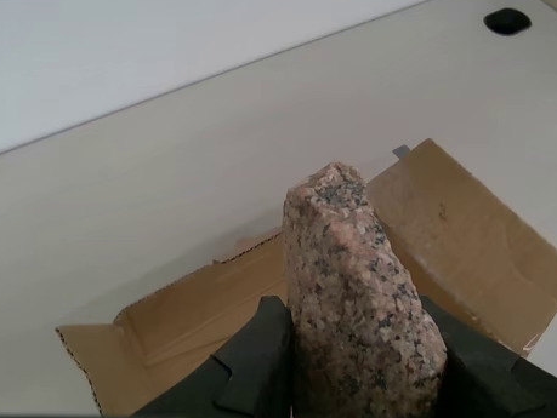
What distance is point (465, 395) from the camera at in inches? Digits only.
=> 2.7
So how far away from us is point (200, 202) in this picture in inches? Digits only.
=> 20.9
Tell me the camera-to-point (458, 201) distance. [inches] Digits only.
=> 14.7
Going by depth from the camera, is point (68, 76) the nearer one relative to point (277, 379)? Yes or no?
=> no
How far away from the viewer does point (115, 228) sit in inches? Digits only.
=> 19.8
